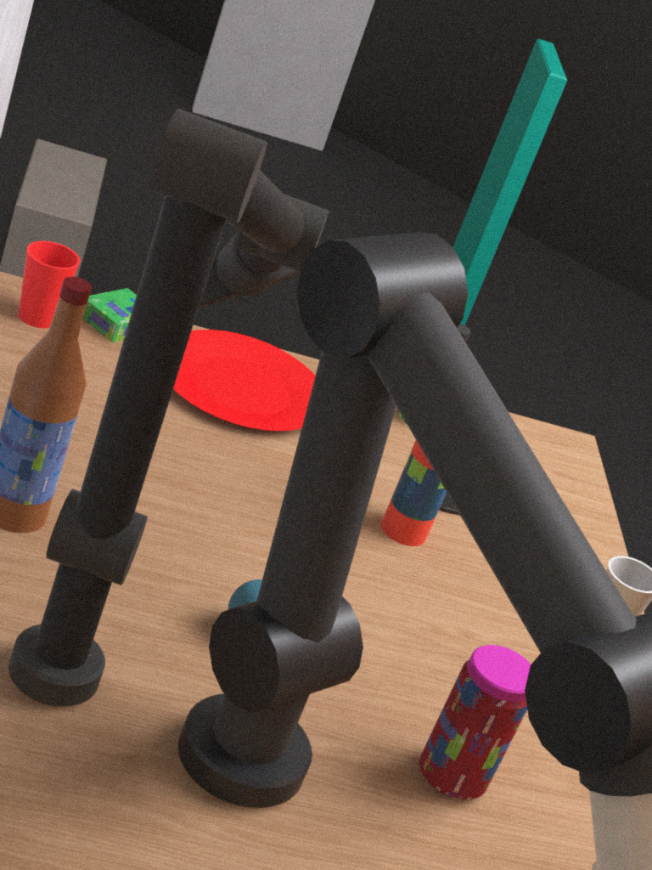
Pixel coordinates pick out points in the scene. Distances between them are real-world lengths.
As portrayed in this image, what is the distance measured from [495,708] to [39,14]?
457.1cm

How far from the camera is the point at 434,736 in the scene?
69.80 inches

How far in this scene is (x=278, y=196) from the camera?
1591 millimetres

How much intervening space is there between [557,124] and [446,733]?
3.91 metres

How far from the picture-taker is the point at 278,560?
1.58m

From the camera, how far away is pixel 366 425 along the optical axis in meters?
1.50

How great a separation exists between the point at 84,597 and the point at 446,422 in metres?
0.45

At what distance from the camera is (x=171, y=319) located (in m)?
1.46

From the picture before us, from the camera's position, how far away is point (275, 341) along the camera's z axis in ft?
14.52

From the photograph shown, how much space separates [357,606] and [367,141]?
3924mm

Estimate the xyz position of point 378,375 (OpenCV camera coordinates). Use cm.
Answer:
(4.5, -5.1, 148.1)

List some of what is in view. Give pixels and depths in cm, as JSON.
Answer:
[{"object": "cup", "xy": [44, 280], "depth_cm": 224.9}, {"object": "bottle", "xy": [42, 415], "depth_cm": 183.3}]

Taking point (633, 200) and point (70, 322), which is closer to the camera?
point (70, 322)

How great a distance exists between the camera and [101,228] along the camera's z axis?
15.212ft

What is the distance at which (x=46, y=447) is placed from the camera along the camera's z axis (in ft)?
6.10

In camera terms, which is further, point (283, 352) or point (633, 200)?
point (633, 200)

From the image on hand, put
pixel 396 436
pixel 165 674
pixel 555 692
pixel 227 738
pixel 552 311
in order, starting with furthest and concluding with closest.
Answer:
pixel 552 311
pixel 396 436
pixel 165 674
pixel 227 738
pixel 555 692

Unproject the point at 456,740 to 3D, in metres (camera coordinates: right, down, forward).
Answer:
(0.132, 0.308, 1.743)
